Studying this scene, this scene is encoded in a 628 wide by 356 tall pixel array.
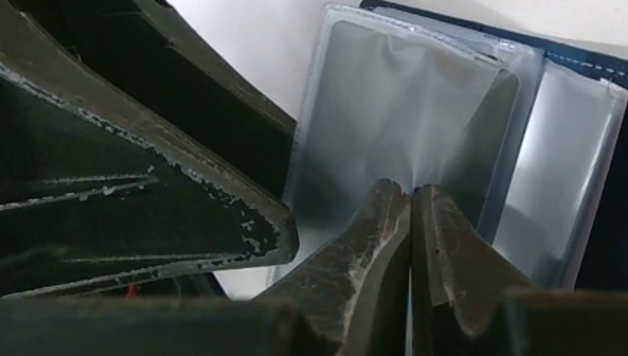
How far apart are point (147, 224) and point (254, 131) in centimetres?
4.2

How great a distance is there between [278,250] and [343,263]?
0.064 metres

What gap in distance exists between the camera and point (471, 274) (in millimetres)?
88

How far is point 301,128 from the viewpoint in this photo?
175 millimetres

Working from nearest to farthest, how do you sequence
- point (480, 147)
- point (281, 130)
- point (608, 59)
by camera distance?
point (608, 59)
point (480, 147)
point (281, 130)

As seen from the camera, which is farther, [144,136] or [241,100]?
[241,100]

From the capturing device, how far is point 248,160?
190 millimetres

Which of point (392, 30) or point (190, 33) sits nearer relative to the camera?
point (392, 30)

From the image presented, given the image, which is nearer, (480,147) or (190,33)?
(480,147)

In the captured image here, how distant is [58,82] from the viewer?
14.9cm

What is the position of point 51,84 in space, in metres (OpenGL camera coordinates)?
(-0.057, 0.021, -0.148)

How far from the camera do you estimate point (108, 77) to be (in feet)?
0.644

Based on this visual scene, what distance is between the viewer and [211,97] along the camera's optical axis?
18.7 cm

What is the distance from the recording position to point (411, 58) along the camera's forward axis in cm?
15.5

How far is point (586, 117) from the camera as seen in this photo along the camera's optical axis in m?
0.128

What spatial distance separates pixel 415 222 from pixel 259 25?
0.196m

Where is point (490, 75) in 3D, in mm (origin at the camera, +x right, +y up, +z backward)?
(43, 25, -146)

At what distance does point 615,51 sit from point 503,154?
3.6 centimetres

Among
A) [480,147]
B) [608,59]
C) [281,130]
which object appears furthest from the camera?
[281,130]

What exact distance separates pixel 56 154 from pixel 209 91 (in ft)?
0.149

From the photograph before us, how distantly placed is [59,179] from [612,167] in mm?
130

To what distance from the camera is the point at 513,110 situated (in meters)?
0.146

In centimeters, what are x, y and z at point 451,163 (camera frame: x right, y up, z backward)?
(3.4, 0.3, -15.0)
